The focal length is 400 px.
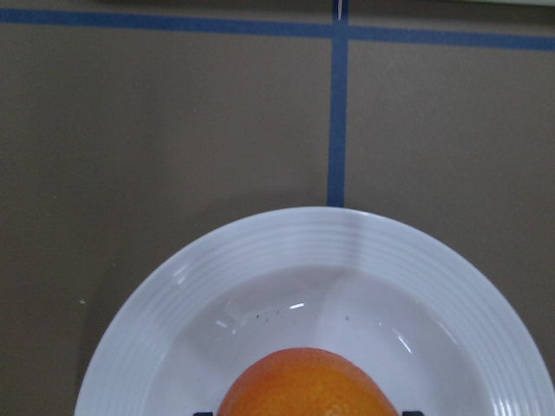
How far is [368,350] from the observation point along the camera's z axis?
8.46 inches

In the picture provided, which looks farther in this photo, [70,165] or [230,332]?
[70,165]

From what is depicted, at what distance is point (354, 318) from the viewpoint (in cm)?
21.6

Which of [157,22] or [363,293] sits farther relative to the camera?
[157,22]

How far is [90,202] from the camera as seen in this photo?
23.2 centimetres

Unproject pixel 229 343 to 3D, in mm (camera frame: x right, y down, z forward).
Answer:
(-26, 70, 212)

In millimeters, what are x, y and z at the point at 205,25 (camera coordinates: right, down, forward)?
(-45, -115, 251)

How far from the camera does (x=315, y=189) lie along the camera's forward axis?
23.6 centimetres

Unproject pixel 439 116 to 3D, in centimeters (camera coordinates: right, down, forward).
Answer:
(9.8, -5.7, 24.4)

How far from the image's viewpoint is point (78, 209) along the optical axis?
0.23m

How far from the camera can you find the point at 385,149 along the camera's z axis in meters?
0.24

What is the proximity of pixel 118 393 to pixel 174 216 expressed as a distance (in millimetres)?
94

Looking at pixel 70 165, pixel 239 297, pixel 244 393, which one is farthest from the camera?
pixel 70 165

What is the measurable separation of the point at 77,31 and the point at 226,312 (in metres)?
0.20

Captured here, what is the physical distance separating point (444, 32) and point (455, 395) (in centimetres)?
21.3

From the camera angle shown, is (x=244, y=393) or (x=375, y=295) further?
(x=375, y=295)

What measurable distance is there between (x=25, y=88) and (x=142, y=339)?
169mm

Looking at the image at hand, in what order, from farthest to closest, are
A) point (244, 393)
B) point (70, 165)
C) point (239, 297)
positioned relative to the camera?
point (70, 165) → point (239, 297) → point (244, 393)

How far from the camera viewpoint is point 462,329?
201 millimetres

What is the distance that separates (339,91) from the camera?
9.69 inches

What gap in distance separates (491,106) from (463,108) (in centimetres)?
1.7

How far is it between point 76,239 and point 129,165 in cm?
5.2

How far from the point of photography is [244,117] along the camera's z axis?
242mm
